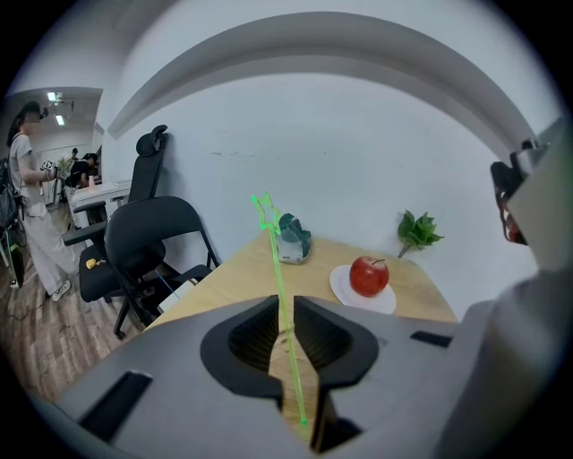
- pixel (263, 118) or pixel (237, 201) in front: pixel (263, 118)
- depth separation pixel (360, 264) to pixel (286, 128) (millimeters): 173
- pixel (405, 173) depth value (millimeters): 353
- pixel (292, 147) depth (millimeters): 439
